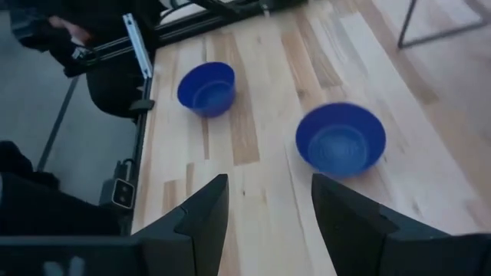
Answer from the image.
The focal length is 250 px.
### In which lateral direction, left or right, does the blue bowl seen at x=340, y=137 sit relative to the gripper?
right

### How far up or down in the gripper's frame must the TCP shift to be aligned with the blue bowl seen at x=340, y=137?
down by 3.0 inches

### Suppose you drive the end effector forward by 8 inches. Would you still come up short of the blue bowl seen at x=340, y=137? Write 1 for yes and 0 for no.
1

